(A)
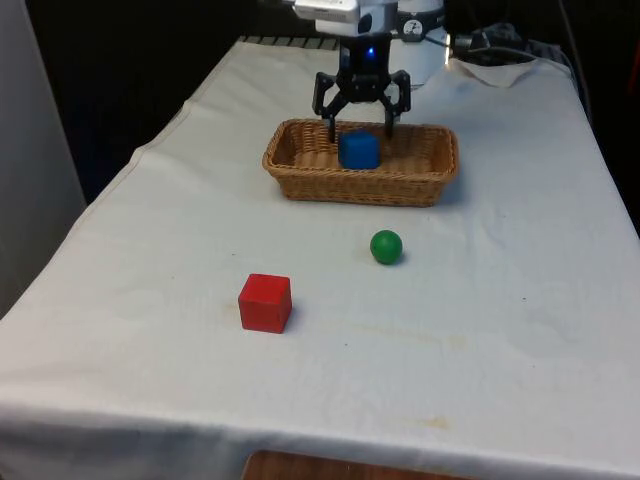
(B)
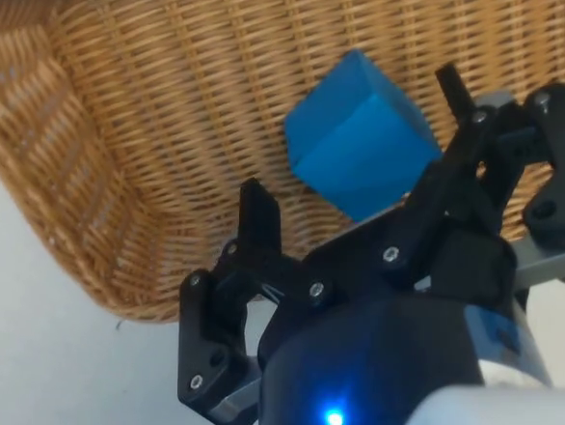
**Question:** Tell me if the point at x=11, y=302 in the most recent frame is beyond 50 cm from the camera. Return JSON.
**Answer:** {"value": false}

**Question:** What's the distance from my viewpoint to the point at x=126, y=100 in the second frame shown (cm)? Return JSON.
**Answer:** {"value_cm": 29.1}

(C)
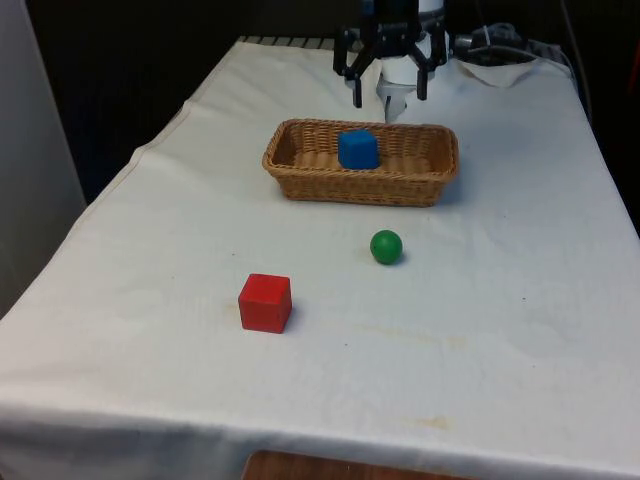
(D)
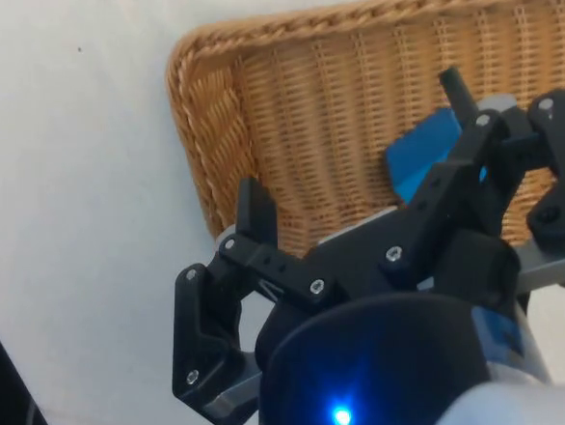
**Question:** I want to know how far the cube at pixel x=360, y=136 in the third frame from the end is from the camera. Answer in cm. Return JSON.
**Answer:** {"value_cm": 24.6}

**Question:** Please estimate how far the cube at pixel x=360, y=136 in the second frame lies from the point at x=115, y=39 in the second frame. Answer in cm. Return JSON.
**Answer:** {"value_cm": 12.3}

